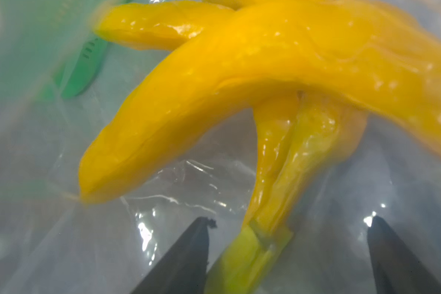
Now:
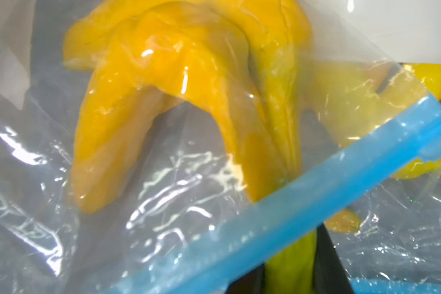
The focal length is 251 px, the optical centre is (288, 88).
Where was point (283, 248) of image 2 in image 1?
moved
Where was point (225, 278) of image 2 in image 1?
moved
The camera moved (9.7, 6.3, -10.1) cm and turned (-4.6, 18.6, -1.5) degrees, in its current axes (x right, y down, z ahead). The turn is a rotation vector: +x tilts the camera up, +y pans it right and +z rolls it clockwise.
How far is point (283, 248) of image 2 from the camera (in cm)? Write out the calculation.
In image 1: it moved, so can't triangulate
Estimated depth ≈ 7.3 cm
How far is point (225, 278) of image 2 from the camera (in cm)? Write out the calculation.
In image 1: it moved, so can't triangulate
Estimated depth ≈ 7.1 cm
